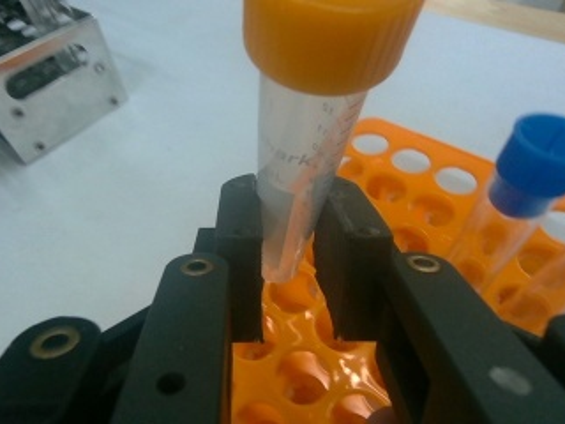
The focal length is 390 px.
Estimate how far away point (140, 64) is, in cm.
37.5
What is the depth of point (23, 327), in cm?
20.6
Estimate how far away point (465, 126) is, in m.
0.265
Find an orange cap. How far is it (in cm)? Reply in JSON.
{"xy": [325, 45], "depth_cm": 4.9}
